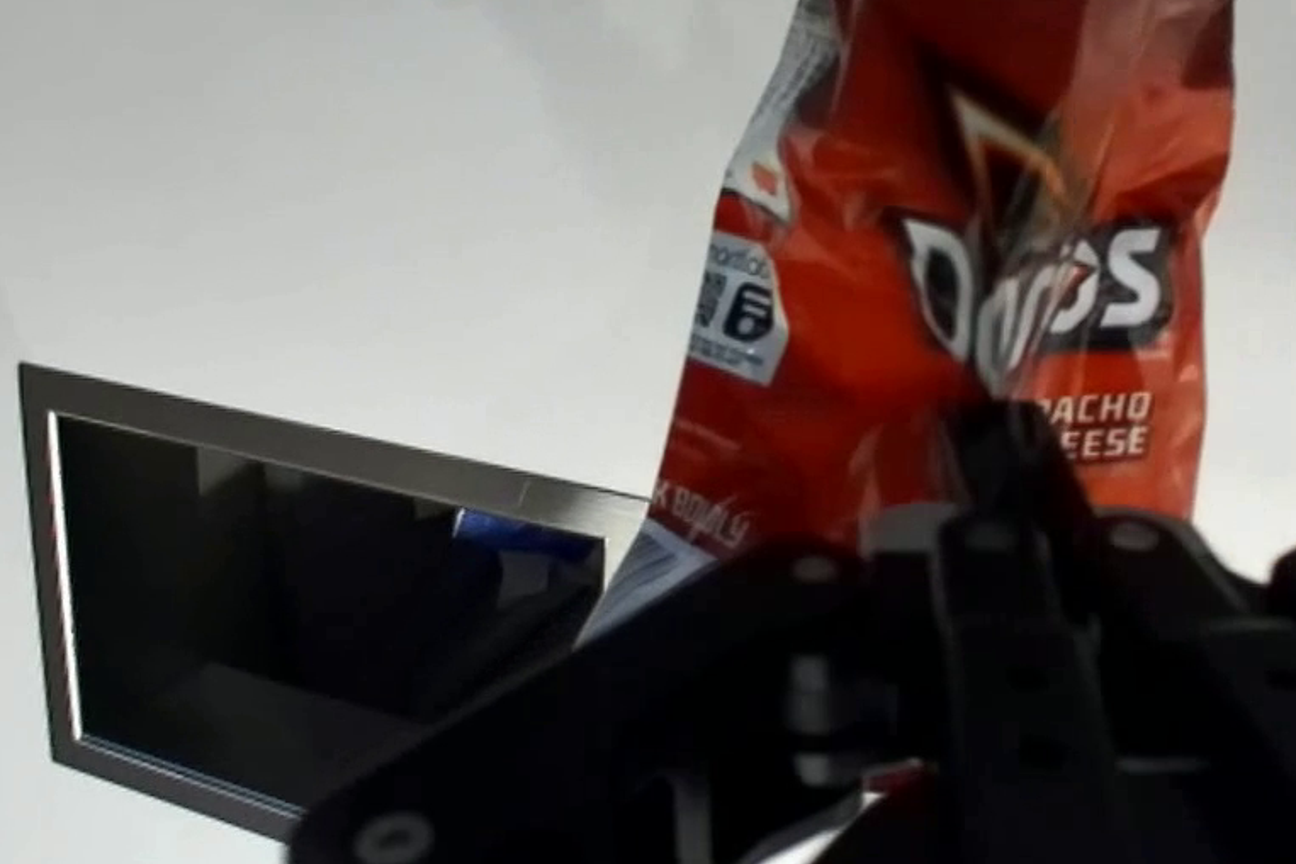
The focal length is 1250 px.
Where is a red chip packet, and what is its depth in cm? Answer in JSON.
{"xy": [986, 148], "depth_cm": 15.5}
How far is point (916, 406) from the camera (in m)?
0.163
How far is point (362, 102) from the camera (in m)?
0.427
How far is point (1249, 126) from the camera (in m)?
0.326
